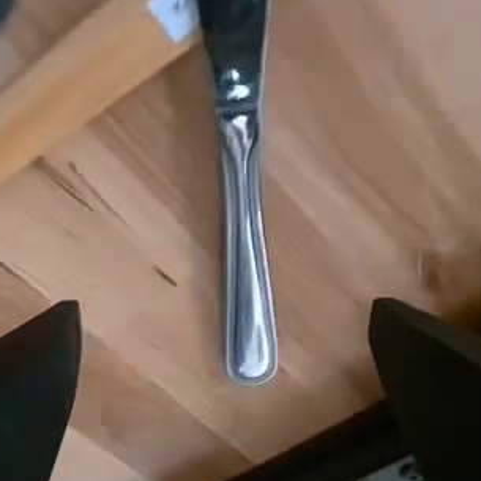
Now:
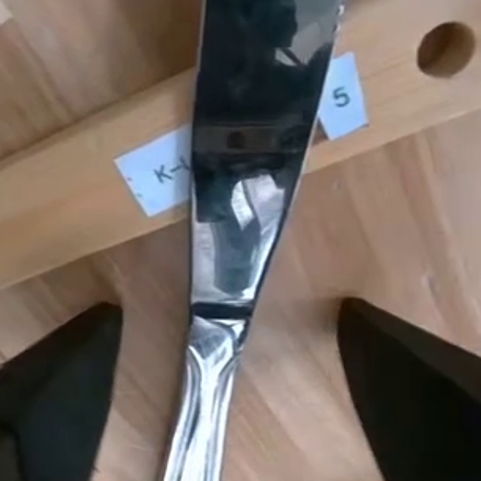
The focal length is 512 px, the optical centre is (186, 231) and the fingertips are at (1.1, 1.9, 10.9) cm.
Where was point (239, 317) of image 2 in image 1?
[250, 111]
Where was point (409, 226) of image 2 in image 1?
[363, 26]
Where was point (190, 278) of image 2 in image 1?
[212, 94]
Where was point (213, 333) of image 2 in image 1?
[236, 130]
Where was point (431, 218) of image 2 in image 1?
[378, 17]
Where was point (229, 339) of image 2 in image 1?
[247, 130]
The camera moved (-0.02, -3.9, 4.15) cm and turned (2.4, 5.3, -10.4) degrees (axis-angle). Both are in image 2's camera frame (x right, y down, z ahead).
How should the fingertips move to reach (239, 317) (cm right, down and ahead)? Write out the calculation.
Same point in image 1: (250, 111)
Lens distortion: small
With the camera's turn undone = (250, 111) rotated by (-2.4, -5.3, 10.4) degrees = (221, 143)
Parallax in y = 143 − 317 = -174 px
Pixels from centre = 143 − 231 = -88 px
Depth = (focal length × move down − pixels from centre × move ahead) / parallax = (512 × (-3.9) − (-88) × 4.15) / (-174) = (-1996.8 − (-365.2)) / (-174) = -1631.6 / (-174) = 9.4 cm
Right of the camera = (x − centre x) × depth / focal length = (239 − 186) × 9.4 / 512 = 1.0 cm
Down from the camera = (y − centre y) × depth / focal length = (317 − 231) × 9.4 / 512 = 1.6 cm
From the fingertips = (right, down, depth) − fingertips = (1.0, 1.6, 9.4) − (1.1, 1.9, 10.9) = (-0.1, -0.3, -1.5) cm
Between the fingers? yes
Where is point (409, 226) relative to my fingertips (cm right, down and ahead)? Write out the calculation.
Same point in image 1: (363, 26)
Lens distortion: small
With the camera's turn undone = (363, 26) rotated by (-2.4, -5.3, 10.4) degrees = (340, 85)
Parallax in y = 85 − 226 = -141 px
Pixels from centre = 85 − 231 = -146 px
Depth = (focal length × move down − pixels from centre × move ahead) / parallax = (512 × (-3.9) − (-146) × 4.15) / (-141) = (-1996.8 − (-605.9)) / (-141) = -1390.9 / (-141) = 9.9 cm
Right of the camera = (x − centre x) × depth / focal length = (409 − 186) × 9.9 / 512 = 4.3 cm
Down from the camera = (y − centre y) × depth / focal length = (226 − 231) × 9.9 / 512 = -0.1 cm
From the fingertips = (right, down, depth) − fingertips = (4.3, -0.1, 9.9) − (1.1, 1.9, 10.9) = (3.2, -2.0, -1.0) cm
Between the fingers? no
